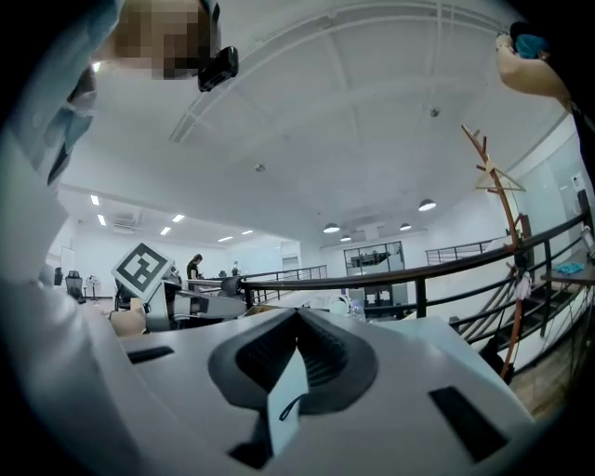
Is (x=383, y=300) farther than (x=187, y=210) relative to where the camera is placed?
Yes

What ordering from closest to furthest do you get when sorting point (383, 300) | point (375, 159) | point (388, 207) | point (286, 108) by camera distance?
1. point (286, 108)
2. point (375, 159)
3. point (388, 207)
4. point (383, 300)

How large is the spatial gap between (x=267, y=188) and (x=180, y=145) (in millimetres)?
2391

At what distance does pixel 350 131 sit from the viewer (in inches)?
93.41

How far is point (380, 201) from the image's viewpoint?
497.8 centimetres

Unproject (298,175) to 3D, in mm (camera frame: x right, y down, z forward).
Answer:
(1, -1730, 3656)

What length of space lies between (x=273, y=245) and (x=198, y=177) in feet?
12.824

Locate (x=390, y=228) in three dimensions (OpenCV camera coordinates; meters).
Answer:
(4.271, -0.459, 5.817)

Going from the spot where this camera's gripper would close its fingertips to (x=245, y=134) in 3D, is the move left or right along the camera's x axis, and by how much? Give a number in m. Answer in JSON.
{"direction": "left", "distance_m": 1.016}

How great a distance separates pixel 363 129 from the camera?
229.5 centimetres

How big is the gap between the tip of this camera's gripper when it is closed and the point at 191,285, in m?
2.568

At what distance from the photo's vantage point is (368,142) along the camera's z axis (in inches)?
103.04

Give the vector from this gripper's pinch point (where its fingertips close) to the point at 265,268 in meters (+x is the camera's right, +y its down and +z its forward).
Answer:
(-1.346, 1.167, 5.409)

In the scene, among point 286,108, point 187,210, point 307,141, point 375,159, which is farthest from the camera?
point 375,159

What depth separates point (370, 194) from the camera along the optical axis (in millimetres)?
4633

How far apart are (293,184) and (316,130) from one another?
1.809 m

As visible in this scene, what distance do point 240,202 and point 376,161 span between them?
365.8cm

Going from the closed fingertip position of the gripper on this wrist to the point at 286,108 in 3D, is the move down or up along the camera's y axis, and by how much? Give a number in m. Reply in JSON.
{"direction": "up", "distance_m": 2.244}

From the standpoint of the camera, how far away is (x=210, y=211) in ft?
8.499

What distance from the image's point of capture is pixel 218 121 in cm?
182.7

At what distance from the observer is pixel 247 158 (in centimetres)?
285.4

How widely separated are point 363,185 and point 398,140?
6.026ft

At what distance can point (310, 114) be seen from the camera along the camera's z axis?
201.1 centimetres

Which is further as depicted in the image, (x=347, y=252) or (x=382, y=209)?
(x=347, y=252)

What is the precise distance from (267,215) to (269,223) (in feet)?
0.832

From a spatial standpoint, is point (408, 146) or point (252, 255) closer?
point (408, 146)

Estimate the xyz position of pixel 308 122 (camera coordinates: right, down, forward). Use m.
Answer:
(0.174, -2.159, 2.169)
